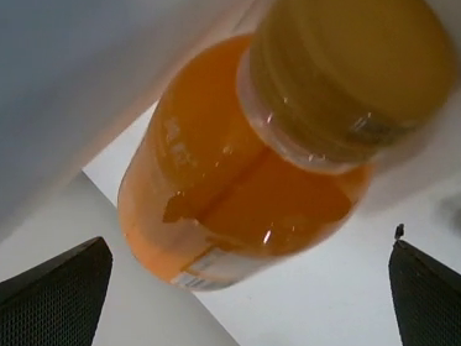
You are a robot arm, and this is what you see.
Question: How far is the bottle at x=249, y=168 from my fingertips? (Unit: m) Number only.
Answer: 0.040

